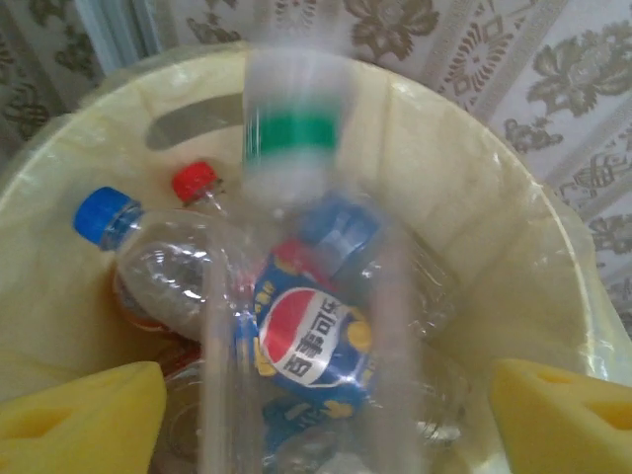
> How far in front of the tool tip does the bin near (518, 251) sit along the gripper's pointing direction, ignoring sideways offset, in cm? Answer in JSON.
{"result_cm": 11.6}
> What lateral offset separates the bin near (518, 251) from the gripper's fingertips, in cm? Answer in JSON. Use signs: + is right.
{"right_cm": 10.7}
